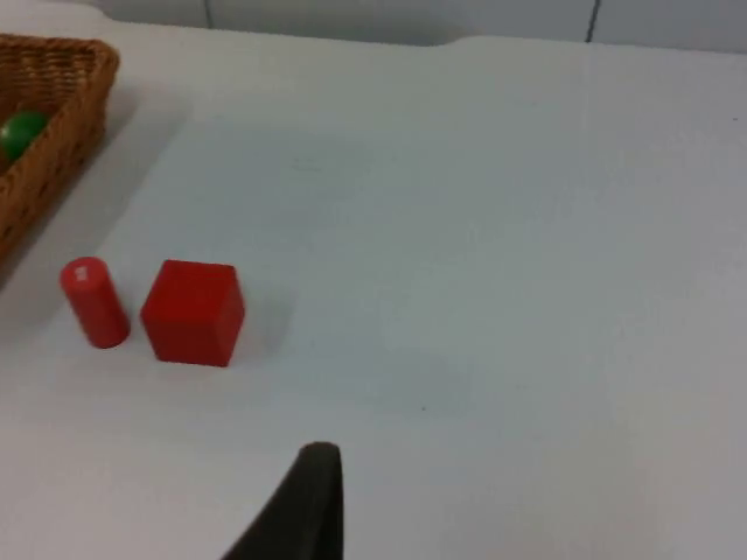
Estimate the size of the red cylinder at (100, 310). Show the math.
Actual span: about 6.5 cm
Endpoints: (75, 259), (117, 344)
Span in the image = sqrt((117 - 75)^2 + (344 - 259)^2) = 95 px
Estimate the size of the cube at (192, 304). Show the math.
Actual span: about 6.6 cm
Endpoints: (187, 363), (197, 263)
Span in the image = sqrt((197 - 187)^2 + (363 - 263)^2) = 100 px
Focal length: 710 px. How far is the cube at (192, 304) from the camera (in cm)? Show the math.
Distance from the camera = focal length * actual span / span in the image = 710 * 6.6 / 100 = 46.9 cm
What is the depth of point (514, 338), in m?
0.48
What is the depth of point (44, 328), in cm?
49.3
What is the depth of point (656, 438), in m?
0.43
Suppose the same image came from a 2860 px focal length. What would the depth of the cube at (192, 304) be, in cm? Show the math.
Distance from the camera = focal length * actual span / span in the image = 2860 * 6.6 / 100 = 188.8 cm
